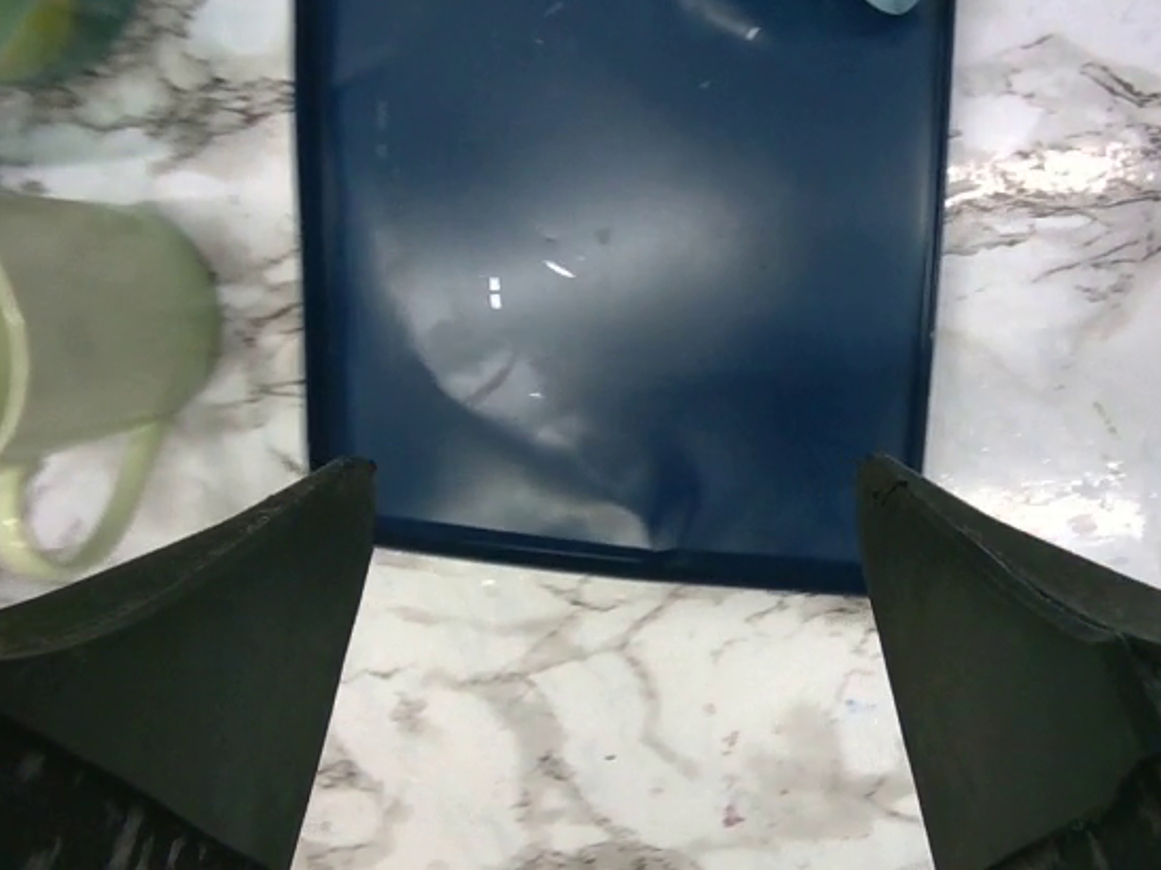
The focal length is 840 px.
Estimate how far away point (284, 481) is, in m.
0.32
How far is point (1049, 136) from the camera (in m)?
0.25
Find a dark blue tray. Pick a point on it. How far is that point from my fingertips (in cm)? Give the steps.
Where the fingertips would meet: at (611, 476), depth: about 14.9 cm
Dark blue tray: at (623, 212), depth: about 27.6 cm
Forward = object depth - fingertip depth = 27.6 - 14.9 = 12.7 cm
Right of the fingertips: about -0.1 cm
Down from the fingertips: about -7.1 cm
Straight-line distance = sqrt(forward^2 + right^2 + down^2) = sqrt(12.7^2 + (-0.1)^2 + (-7.1)^2) = 14.6 cm
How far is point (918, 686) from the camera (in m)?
0.11
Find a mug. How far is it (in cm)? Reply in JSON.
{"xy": [92, 314], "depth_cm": 25.3}
